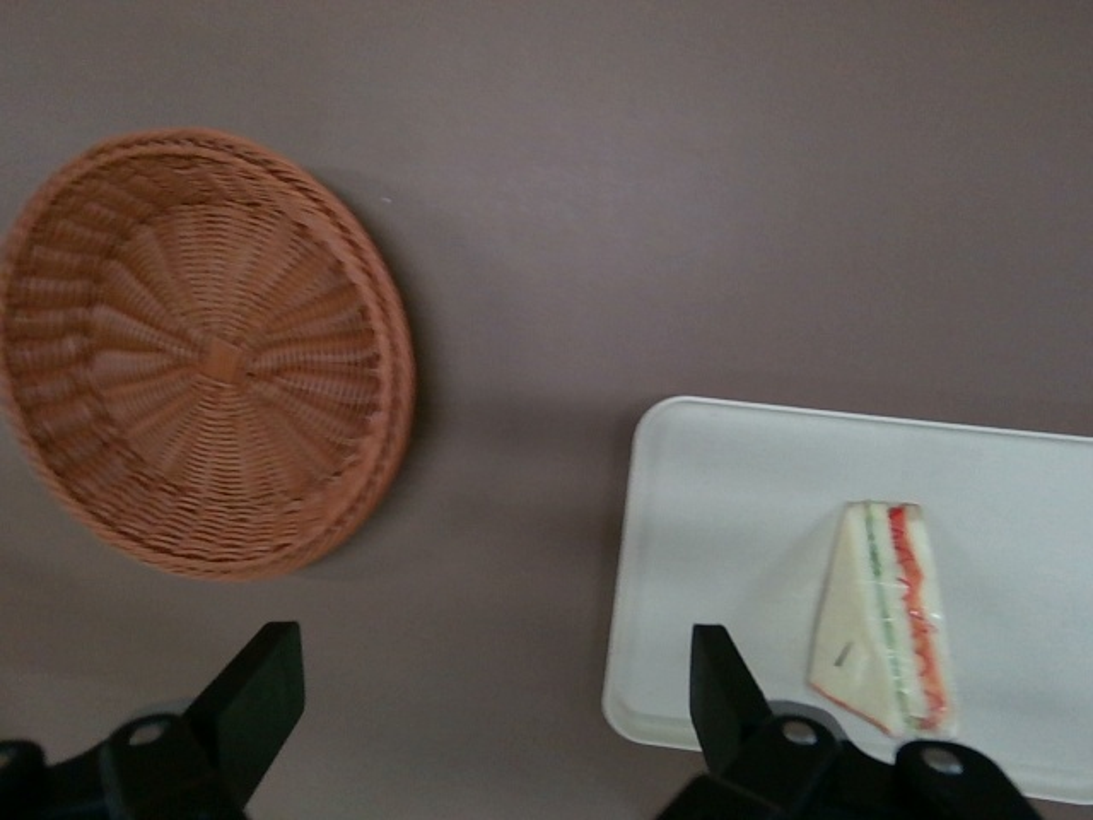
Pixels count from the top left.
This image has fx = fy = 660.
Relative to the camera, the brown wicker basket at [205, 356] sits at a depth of 18 in.
